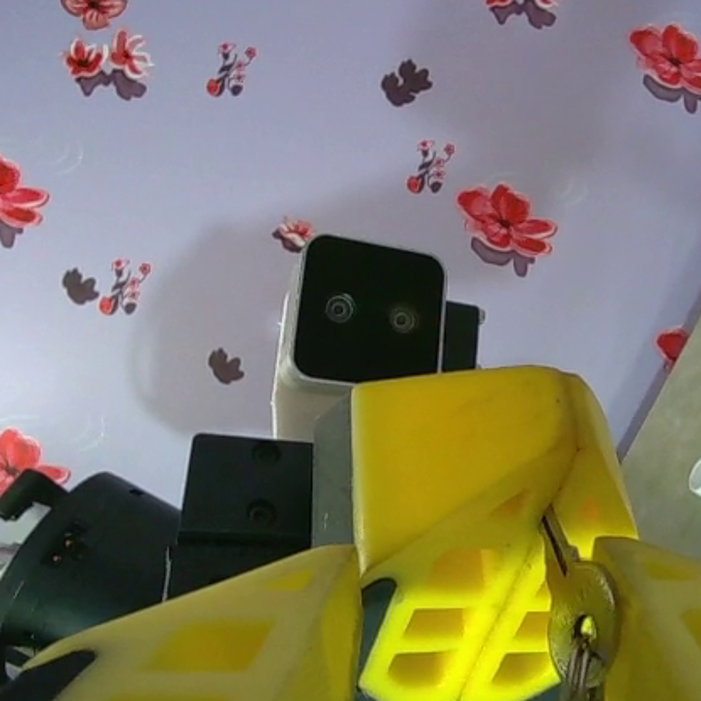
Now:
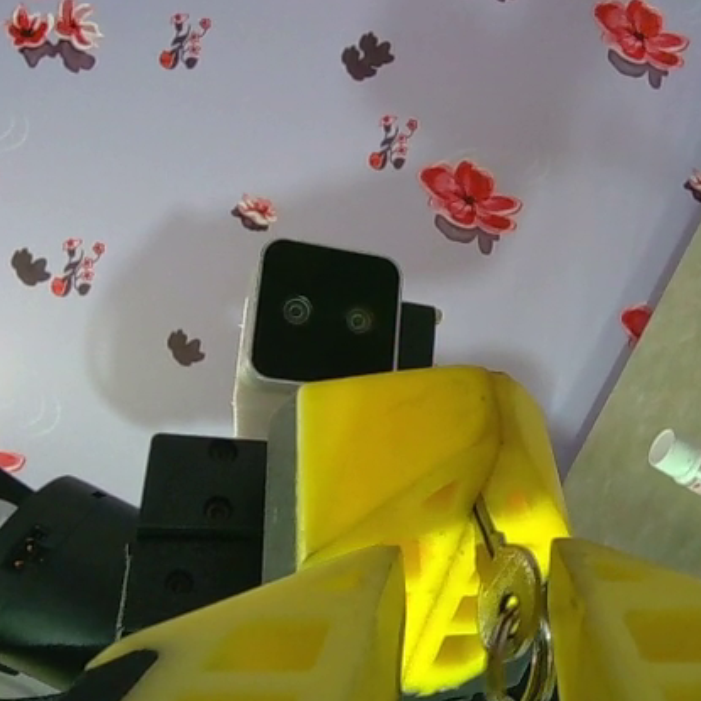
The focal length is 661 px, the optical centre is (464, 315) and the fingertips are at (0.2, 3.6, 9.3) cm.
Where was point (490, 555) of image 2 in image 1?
[562, 570]
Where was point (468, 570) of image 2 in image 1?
[535, 584]
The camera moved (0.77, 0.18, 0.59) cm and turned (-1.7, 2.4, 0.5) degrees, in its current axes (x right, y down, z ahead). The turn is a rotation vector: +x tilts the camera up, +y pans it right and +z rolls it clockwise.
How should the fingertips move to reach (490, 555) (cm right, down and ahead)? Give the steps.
In image 1: (562, 570)
Lens distortion: small
Without the rotation = (562, 570) rotated by (1.7, -2.4, -0.5) degrees = (535, 546)
Parallax in x = 535 - 490 = 45 px
Pixels from centre = 535 - 464 = 71 px
Depth = (focal length * move right - pixels from centre * move ahead) / parallax = (661 * 0.77 - 71 * 0.59) / 45 = (508.97 - 41.89) / 45 = 467.08 / 45 = 10.4 cm
Right of the camera = (x - centre x) * depth / focal length = (490 - 464) * 10.4 / 661 = 0.4 cm
Down from the camera = (y - centre y) * depth / focal length = (555 - 315) * 10.4 / 661 = 3.8 cm
Offset = (right, down, depth) - fingertips = (0.4, 3.8, 10.4) - (0.2, 3.6, 9.3) = (0.2, 0.2, 1.1) cm
Would the fingertips close on that exact spot? maybe
